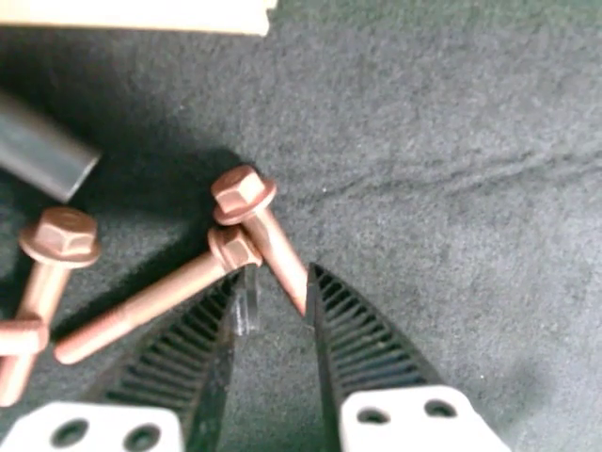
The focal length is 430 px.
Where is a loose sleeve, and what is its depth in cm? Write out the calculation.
Position in the image: (42, 155)
Endpoints: (18, 176), (52, 120)
Size in pixels = √((52 − 18)² + (176 − 120)²) = 66 px
Real size ≈ 1.9 cm
Depth = focal length × real size ÷ size in pixels = 430 × 1.9 ÷ 66 = 12.4 cm
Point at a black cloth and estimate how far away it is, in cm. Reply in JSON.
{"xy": [470, 141], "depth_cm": 15.8}
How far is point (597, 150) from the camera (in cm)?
16.9
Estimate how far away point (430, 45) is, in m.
0.142
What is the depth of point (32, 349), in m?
0.139
